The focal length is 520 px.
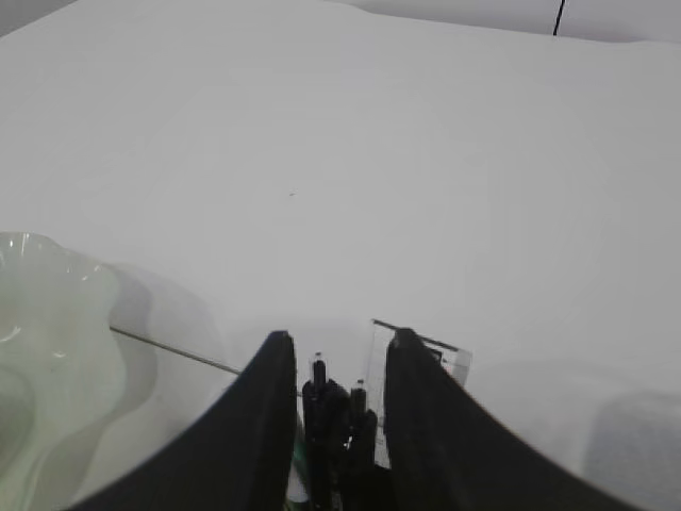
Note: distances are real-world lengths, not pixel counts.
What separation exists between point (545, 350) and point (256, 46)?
51.9 cm

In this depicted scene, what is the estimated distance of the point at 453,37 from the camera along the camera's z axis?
2.195 feet

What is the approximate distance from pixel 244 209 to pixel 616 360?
0.290 m

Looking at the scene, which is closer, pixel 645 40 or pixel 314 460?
pixel 314 460

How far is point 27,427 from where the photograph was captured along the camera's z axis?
0.293 meters

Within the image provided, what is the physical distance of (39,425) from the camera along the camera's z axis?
0.962 feet

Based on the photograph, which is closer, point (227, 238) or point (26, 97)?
point (227, 238)

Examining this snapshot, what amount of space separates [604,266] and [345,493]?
0.283 metres

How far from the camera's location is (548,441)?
28.5cm

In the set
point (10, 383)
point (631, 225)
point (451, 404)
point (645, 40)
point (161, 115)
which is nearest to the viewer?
point (451, 404)

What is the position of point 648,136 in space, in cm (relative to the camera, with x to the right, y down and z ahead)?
(28.6, -9.2, 49.2)

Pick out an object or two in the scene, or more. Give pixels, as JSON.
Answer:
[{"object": "clear ruler", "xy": [457, 363]}]

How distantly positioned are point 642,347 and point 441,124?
0.279m

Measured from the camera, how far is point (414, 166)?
1.542 feet

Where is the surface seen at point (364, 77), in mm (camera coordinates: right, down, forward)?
(25, -181, 599)

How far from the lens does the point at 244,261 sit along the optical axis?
38.9cm

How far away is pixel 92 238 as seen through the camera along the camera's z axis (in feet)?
1.352

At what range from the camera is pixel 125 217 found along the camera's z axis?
1.409 feet
